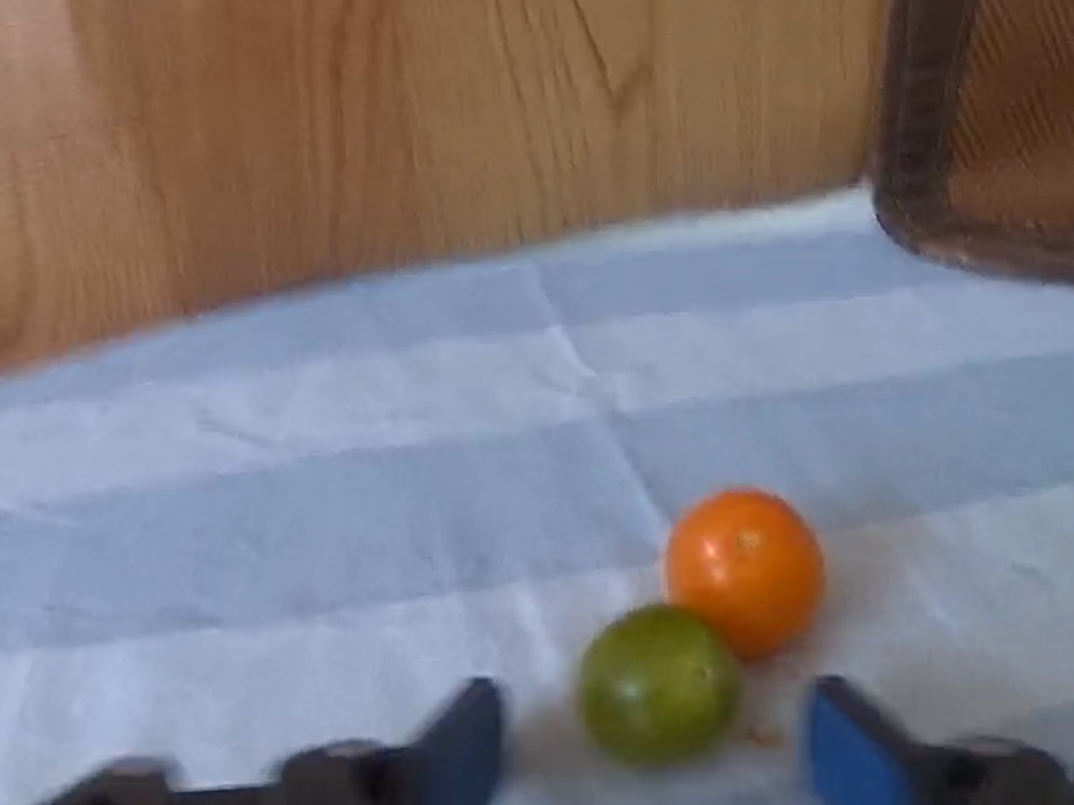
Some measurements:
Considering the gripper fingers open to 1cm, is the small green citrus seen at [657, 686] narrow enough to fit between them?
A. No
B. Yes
A. No
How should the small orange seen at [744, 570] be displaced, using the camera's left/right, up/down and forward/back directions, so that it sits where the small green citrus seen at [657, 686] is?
1.5cm left, 1.7cm down, 1.5cm back
